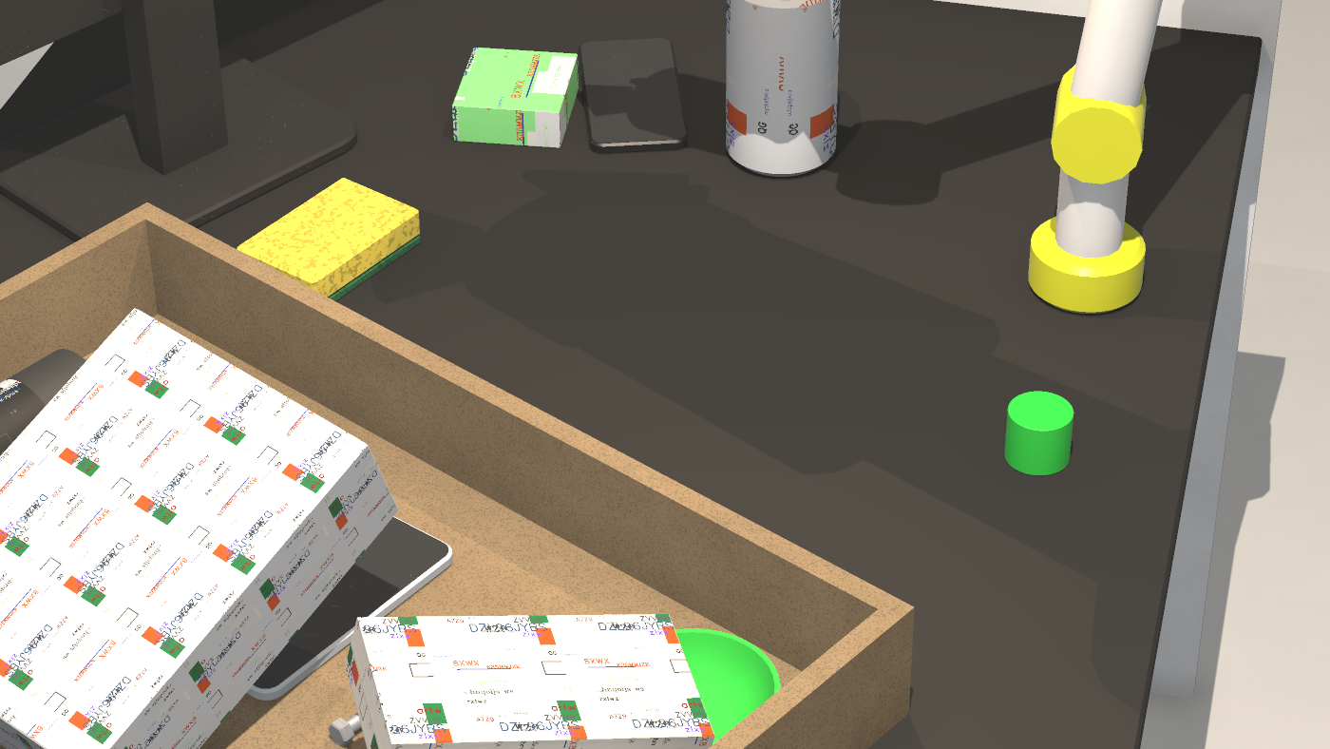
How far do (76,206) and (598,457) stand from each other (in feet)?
1.66

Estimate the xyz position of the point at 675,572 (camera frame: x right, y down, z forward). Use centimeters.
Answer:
(0.6, 11.0, 171.8)

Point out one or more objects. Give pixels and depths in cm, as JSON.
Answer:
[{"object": "bolt", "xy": [344, 729], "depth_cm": 163.2}, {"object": "cylinder", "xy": [1038, 432], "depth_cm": 180.5}]

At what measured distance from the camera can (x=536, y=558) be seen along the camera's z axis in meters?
1.76

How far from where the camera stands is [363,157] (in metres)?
2.11

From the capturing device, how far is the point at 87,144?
2109 mm

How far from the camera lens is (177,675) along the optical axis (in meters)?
1.56

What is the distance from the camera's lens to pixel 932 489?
5.956 feet

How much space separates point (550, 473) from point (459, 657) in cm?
22.3

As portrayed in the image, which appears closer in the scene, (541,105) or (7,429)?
(7,429)

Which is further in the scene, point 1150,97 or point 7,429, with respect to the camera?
point 1150,97

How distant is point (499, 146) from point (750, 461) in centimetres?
38.9

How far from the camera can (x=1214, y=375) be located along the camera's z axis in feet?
7.93

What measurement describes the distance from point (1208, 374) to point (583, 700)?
99.8 cm

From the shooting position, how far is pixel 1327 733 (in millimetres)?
2578

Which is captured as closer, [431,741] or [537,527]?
[431,741]

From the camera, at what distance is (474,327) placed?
1.95 m

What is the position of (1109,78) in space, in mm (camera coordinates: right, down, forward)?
(269, -179, 1868)
